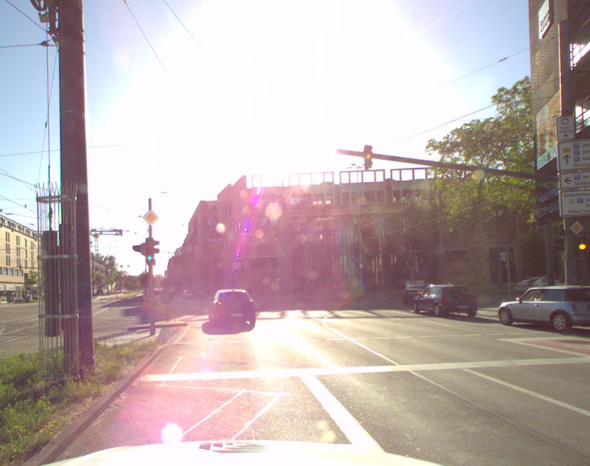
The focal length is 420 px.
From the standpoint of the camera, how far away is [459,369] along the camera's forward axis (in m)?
7.66

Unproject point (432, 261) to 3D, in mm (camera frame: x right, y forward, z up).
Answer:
(21775, 73138, -4944)

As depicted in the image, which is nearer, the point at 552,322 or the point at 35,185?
the point at 35,185

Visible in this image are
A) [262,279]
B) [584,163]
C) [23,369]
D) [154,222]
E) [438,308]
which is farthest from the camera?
[262,279]

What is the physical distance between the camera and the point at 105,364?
263 inches

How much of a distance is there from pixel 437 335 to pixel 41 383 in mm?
10518

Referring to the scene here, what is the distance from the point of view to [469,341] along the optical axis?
37.7 feet

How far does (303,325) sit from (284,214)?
56569 millimetres

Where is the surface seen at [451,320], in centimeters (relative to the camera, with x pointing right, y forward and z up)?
(625, 1824, -358)

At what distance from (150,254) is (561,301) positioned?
1286cm

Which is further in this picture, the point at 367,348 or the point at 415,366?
the point at 367,348

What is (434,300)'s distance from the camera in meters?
20.9

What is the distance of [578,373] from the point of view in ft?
24.7

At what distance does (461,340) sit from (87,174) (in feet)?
32.3

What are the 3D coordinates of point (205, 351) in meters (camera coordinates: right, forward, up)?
(-2.09, 9.34, -2.69)

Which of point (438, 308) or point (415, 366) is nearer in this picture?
point (415, 366)

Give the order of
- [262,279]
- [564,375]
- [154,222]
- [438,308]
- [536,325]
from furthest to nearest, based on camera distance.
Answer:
[262,279] > [438,308] > [536,325] > [154,222] > [564,375]

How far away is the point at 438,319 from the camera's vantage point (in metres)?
18.3

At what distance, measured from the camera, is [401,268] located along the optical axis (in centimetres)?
7010

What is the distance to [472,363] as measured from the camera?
27.4 ft

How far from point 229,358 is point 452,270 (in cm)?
7029

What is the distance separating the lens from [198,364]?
7.61m

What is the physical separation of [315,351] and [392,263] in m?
62.1
